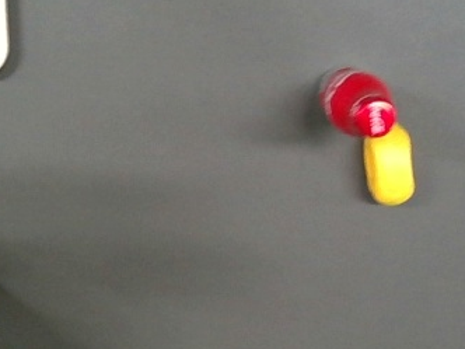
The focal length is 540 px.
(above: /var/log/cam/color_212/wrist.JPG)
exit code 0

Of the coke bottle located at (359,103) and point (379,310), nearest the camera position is the coke bottle located at (359,103).
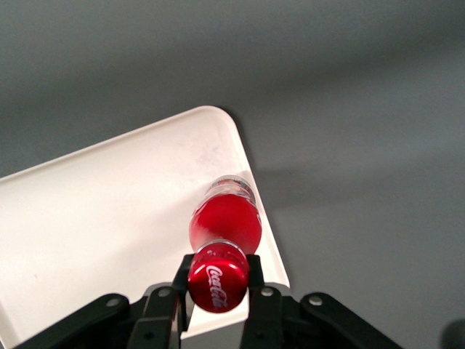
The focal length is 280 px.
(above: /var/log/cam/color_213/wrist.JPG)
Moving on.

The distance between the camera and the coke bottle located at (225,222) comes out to 16.8 cm.
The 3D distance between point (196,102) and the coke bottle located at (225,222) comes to 19.2 cm.
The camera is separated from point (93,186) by 33.3 cm.
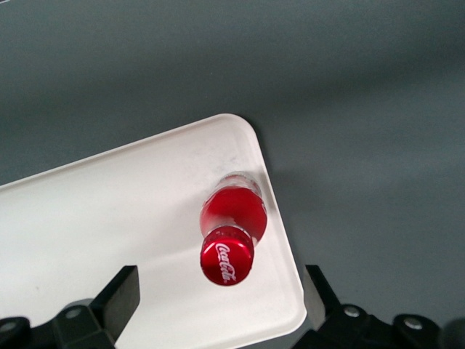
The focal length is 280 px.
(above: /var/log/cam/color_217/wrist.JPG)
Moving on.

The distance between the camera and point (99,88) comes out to 30.3 cm.
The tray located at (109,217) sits 31.9 cm from the camera.
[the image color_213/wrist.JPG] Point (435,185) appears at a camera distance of 33.3 cm.
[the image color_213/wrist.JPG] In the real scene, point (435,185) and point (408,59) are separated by 15.2 cm, point to point.
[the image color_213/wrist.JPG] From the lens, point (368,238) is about 34.3 cm away.
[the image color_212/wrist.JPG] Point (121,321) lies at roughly 60.9 cm from the camera.
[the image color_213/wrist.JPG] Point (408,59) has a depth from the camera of 31.2 cm.
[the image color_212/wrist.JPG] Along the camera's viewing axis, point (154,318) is 60.5 cm out.
